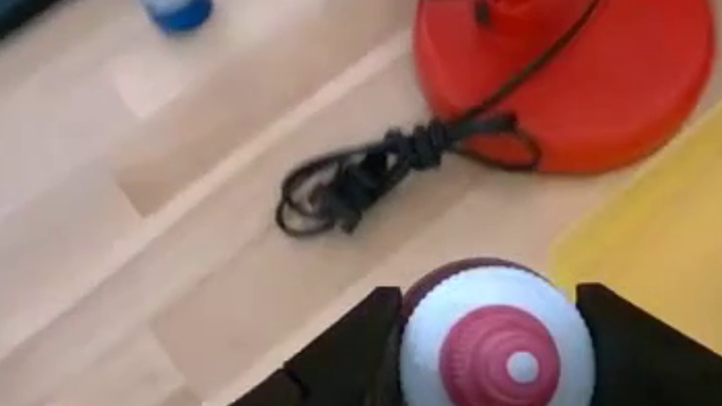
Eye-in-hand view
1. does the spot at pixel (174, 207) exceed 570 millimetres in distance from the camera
nope
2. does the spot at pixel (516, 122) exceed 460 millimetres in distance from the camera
nope
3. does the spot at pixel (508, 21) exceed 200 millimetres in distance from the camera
yep
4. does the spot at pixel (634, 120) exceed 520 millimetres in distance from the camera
nope
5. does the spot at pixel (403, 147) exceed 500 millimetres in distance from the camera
nope
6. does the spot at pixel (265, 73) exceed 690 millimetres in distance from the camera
nope
